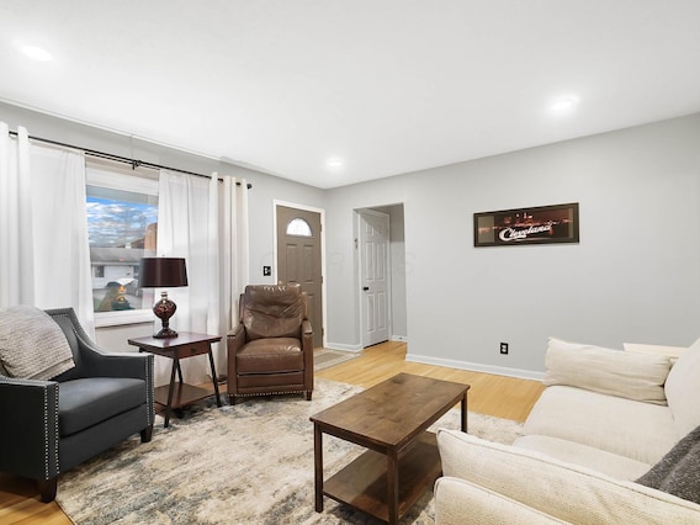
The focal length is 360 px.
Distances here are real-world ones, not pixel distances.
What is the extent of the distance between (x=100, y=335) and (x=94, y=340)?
3.5 inches

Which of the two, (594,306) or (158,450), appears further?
(594,306)

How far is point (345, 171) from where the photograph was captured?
4583mm

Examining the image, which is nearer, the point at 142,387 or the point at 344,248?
the point at 142,387

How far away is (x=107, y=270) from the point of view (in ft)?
10.5

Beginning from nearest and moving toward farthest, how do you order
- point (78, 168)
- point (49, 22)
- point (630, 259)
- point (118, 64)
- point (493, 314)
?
point (49, 22)
point (118, 64)
point (78, 168)
point (630, 259)
point (493, 314)

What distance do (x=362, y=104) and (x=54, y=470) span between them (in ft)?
9.75

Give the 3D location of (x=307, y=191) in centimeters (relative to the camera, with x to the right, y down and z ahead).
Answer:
(-63, -104, 522)

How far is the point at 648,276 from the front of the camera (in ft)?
10.9

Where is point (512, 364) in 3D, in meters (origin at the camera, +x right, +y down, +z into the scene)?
(1.75, 1.10, 3.97)

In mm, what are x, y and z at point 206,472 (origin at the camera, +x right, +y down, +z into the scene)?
(-844, 1231, 2070)

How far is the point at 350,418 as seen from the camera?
1.78m

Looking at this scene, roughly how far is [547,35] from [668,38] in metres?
0.70

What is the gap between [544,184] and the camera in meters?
3.81

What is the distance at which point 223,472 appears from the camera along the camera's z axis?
207 centimetres

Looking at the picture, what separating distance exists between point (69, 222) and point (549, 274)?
446 centimetres

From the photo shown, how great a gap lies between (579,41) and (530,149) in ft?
6.29

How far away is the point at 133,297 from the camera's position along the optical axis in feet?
11.1

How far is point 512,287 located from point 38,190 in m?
4.45

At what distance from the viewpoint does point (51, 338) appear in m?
2.25

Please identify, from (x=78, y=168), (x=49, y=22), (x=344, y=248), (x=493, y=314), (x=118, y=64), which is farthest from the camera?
(x=344, y=248)

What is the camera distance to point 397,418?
1776mm

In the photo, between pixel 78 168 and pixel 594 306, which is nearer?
pixel 78 168
